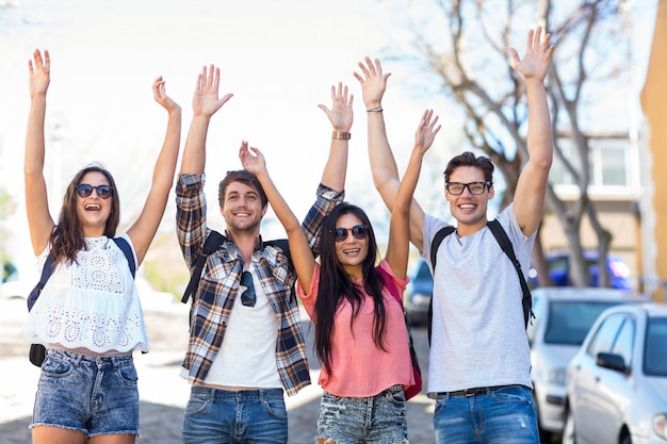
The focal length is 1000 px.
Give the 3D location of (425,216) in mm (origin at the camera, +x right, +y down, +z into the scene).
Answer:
(434, -25, 4695)

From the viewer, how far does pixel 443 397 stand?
428 centimetres

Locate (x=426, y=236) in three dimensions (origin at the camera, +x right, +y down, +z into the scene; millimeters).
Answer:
(431, 69, 4609)

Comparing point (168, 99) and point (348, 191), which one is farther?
point (348, 191)

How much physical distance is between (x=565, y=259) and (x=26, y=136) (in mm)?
25779

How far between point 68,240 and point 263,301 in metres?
0.88

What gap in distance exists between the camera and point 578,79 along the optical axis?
17844 mm

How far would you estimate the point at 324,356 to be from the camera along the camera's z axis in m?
4.35

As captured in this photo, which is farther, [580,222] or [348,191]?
[348,191]

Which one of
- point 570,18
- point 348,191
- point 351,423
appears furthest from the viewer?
point 348,191

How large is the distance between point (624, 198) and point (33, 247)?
40999 mm

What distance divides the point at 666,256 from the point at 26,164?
2018 centimetres

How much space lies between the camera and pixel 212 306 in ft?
14.3

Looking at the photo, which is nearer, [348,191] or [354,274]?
[354,274]

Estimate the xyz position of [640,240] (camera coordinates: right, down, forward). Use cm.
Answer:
(938, 55, 3044)

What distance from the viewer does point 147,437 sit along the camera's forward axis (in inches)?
361

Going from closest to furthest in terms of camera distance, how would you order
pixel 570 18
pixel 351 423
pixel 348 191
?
1. pixel 351 423
2. pixel 570 18
3. pixel 348 191

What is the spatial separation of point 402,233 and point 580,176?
49.8 ft

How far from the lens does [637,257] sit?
30.7 meters

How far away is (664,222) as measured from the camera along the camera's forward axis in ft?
74.6

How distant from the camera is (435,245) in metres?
4.50

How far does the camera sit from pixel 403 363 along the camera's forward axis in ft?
14.3

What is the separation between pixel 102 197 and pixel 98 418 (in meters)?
0.96
